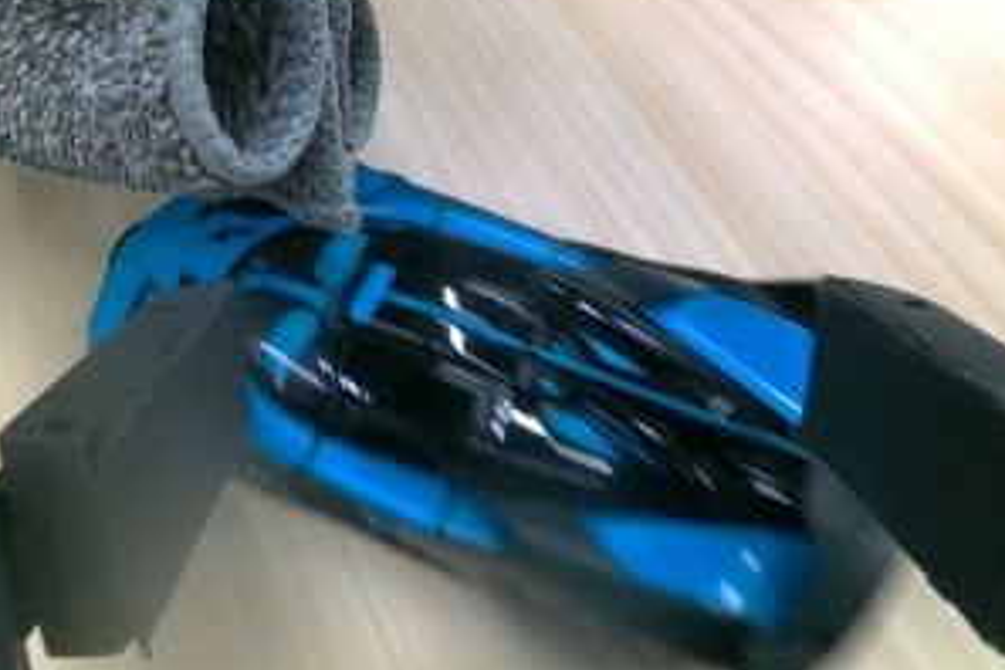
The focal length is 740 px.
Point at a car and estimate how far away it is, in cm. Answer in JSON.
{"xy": [526, 394], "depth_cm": 12.0}
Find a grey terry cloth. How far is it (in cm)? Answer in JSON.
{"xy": [126, 35], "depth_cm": 9.5}
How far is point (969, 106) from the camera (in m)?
0.191
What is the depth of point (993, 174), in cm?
18.0
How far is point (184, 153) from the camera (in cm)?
9.7
